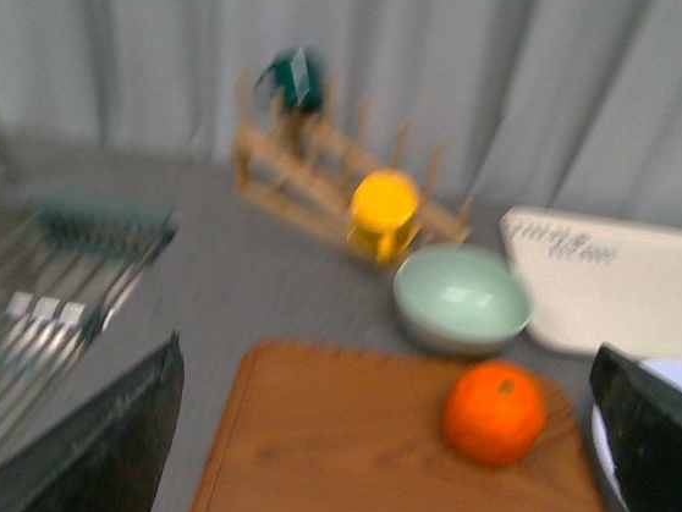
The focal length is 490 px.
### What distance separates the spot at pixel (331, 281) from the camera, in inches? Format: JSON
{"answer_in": 20.8}

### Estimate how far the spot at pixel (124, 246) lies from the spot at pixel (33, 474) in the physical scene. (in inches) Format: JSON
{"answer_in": 24.8}

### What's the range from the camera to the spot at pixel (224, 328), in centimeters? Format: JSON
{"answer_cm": 46.5}

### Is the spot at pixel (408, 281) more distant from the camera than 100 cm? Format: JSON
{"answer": false}

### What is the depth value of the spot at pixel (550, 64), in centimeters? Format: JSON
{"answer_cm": 62.5}

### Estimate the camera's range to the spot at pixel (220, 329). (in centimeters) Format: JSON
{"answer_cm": 46.4}

